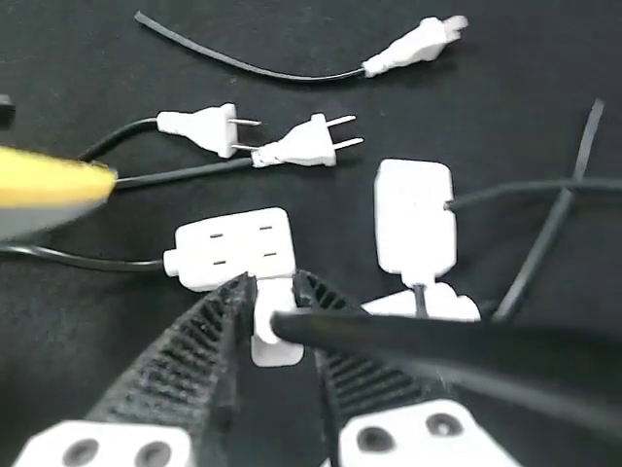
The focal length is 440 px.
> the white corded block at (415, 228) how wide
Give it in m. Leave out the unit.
0.034
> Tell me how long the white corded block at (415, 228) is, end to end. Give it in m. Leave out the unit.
0.055
